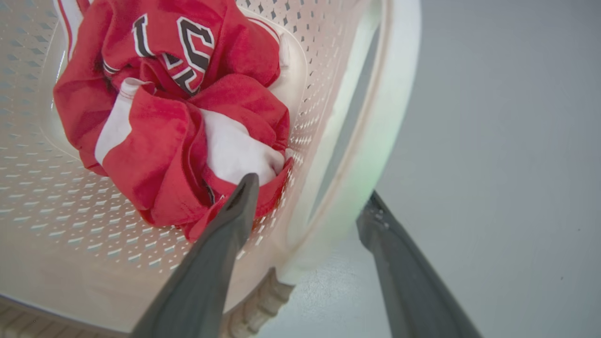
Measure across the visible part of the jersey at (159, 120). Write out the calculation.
Actual size: about 18.1 cm
Endpoints: (61, 120), (288, 120)
Apparent size = 288 - 61 = 227 px
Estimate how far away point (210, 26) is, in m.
0.175
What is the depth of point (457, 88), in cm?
25.2
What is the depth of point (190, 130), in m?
0.150
